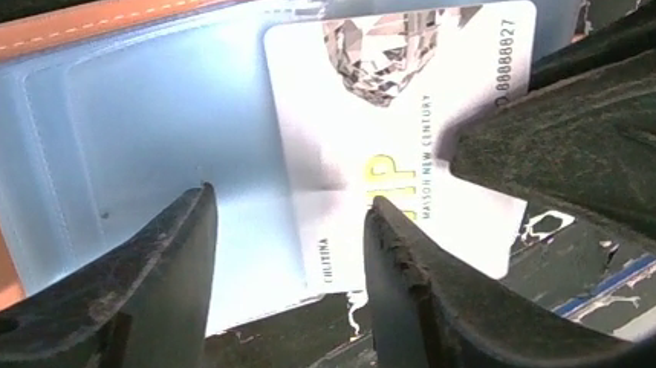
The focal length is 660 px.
Is the pale card at <378, 115> less than 57 mm from the gripper's fingertips? Write 1 for yes and 0 for no.
1
